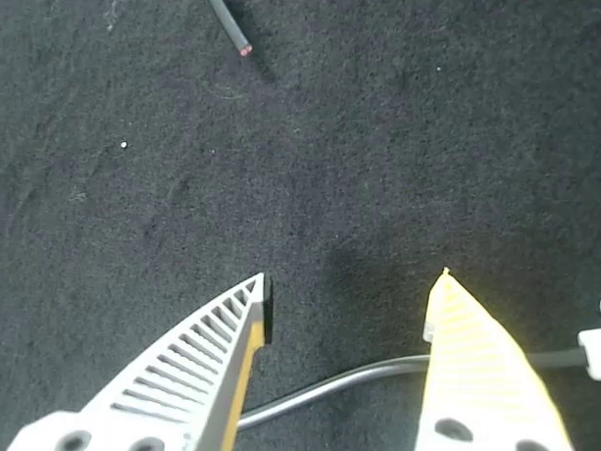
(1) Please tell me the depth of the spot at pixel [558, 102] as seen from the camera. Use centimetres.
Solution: around 12.7 centimetres
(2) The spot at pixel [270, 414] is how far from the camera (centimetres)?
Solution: around 14.8 centimetres
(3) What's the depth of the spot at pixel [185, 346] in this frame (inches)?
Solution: around 3.8 inches
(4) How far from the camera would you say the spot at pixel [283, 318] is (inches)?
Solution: around 5.8 inches
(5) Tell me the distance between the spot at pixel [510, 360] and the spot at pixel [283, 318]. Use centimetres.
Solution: around 7.4 centimetres
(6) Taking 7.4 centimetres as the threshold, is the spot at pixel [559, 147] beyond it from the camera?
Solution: yes
